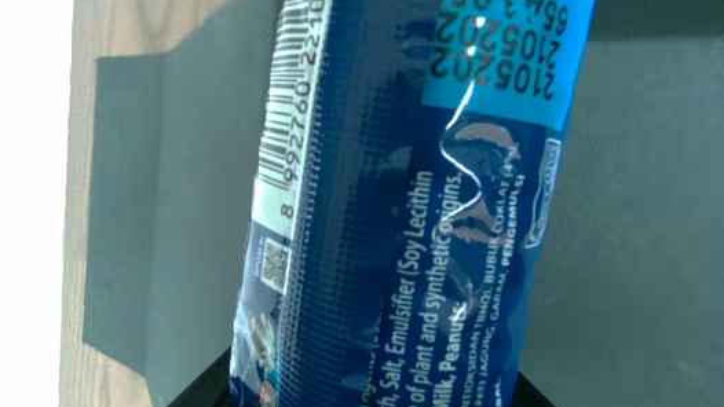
Determine whether pixel column 626, row 113 is positioned farther from the camera than the blue packet at column 427, row 201.
(A) Yes
(B) No
Answer:
A
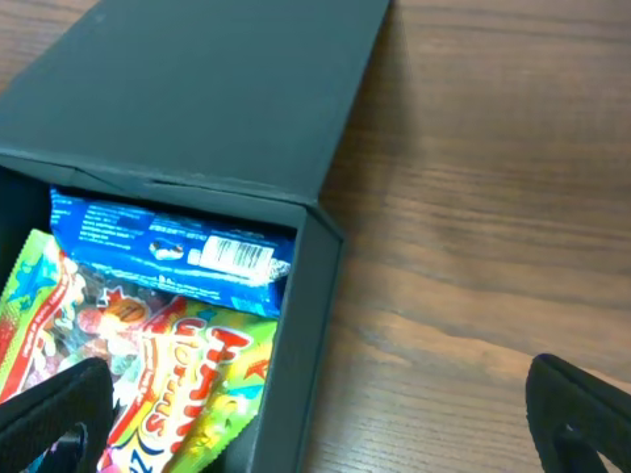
Determine whether pixel column 36, row 421 is positioned farther from the camera than pixel column 314, row 41.
(A) No
(B) Yes
Answer:
A
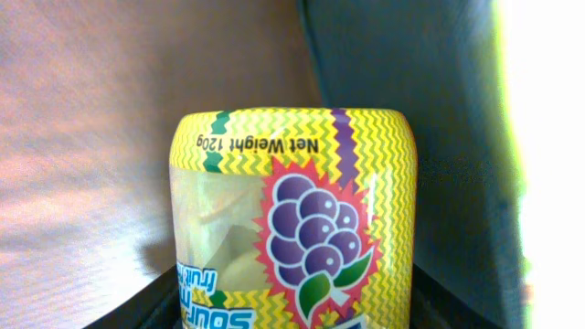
Determine whether pixel column 101, row 247 is positioned farther from the camera than the yellow grape bag at column 292, row 219.
(A) Yes
(B) No
Answer:
A
